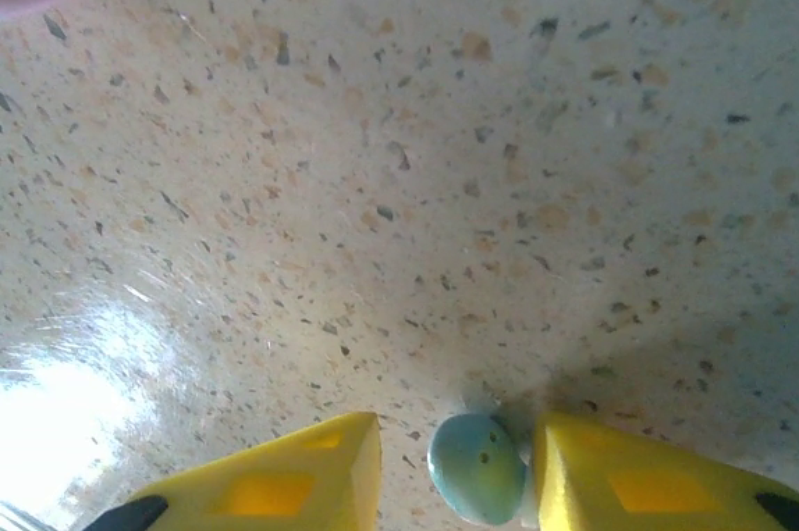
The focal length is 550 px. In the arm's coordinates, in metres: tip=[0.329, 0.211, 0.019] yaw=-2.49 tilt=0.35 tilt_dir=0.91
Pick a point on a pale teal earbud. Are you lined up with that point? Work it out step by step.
Pale teal earbud: at (478, 470)
Spot straight below the gripper: (457, 434)
Error right in the image ≈ 0.004 m
Error up in the image ≈ -0.004 m
Image right, in the arm's axes = (cos(yaw), sin(yaw)) = (cos(-2.49), sin(-2.49)) = (-0.795, -0.606)
Image up, in the arm's axes = (-sin(yaw), cos(yaw)) = (0.606, -0.795)
Move = error right × image right + error up × image up = 0.004 × (-0.795, -0.606) + (-0.004) × (0.606, -0.795) = (-0.006, 0.001) m
Goal = tip + move = (0.329, 0.211) + (-0.006, 0.001) = (0.323, 0.212) m
Length of the move = √((-0.006)² + 0.001²) = 0.006 m
Lined up (within 0.02 m)? 0.006 < 0.02, so yes
